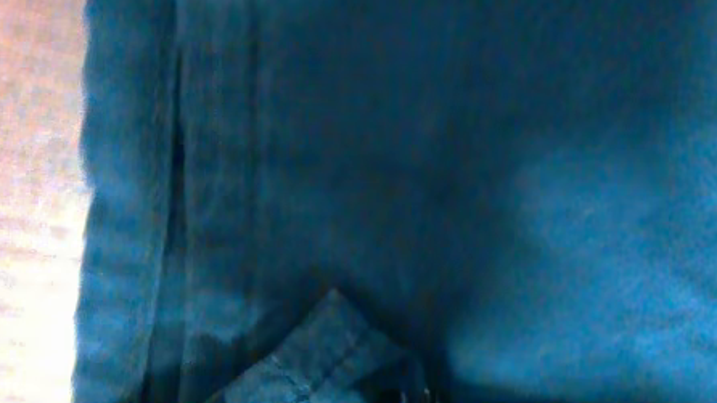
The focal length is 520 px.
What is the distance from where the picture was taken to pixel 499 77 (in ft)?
0.289

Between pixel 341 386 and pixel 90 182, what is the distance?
57 mm

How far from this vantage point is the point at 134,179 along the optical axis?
94mm

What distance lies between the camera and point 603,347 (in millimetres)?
100

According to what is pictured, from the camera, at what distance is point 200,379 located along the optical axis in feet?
0.344

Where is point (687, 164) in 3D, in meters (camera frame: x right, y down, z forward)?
(0.061, -0.007, 0.090)

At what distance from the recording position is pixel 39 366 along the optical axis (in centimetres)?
10.5

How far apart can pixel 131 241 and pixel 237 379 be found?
1.29 inches

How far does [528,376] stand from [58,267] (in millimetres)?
91

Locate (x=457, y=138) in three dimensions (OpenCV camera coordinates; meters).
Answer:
(0.018, -0.011, 0.091)

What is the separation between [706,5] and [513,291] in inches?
2.36

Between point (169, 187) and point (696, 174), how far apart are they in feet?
0.313

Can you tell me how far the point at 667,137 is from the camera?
0.293 feet

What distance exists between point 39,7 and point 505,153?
0.254 feet

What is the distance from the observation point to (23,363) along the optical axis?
105mm

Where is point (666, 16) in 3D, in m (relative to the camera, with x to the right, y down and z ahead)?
(0.052, -0.031, 0.084)

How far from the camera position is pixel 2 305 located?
101 mm

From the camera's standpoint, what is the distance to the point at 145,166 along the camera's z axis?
0.094m
